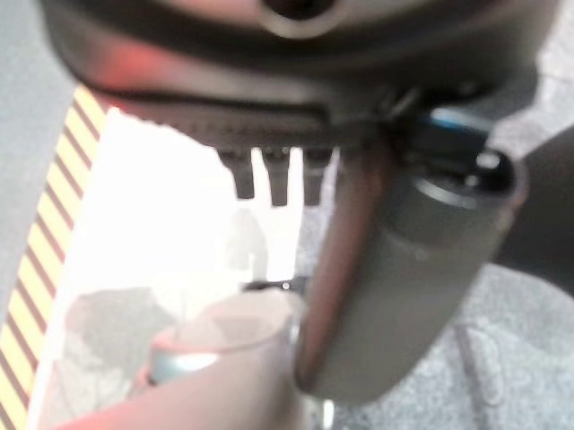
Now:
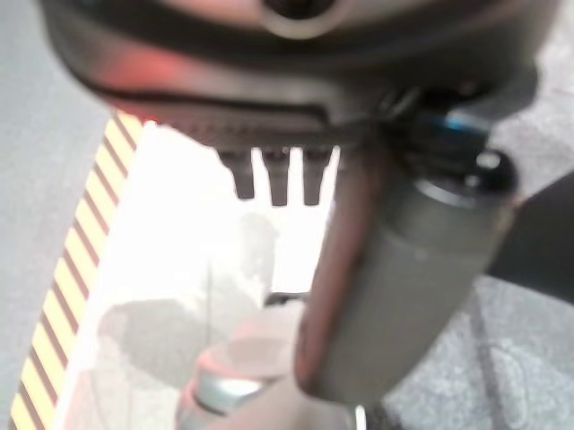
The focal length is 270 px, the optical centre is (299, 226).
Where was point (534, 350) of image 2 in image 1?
[509, 327]
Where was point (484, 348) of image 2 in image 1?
[461, 328]
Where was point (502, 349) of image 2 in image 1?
[478, 328]
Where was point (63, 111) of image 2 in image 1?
[21, 100]
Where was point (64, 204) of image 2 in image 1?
[25, 199]
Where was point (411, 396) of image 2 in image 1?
hidden
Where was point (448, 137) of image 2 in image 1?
on the gripper
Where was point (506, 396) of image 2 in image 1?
[483, 373]
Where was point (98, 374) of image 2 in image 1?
[69, 373]
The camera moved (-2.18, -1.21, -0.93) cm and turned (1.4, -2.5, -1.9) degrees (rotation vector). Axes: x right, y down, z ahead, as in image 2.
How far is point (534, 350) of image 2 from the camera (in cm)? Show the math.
Match in image 1: (509, 327)
Lens distortion: small
With the camera's turn undone = (509, 327) rotated by (-1.4, 2.5, 1.9) degrees = (527, 346)
Parallax in x = 527 - 534 = -7 px, too small to triangulate
Estimated depth: about 46.3 cm
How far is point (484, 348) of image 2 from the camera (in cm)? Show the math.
Match in image 1: (461, 328)
Lens distortion: small
With the camera's turn undone = (461, 328) rotated by (-1.4, 2.5, 1.9) degrees = (475, 344)
Parallax in x = 475 - 484 = -9 px, too small to triangulate
Estimated depth: about 45.9 cm
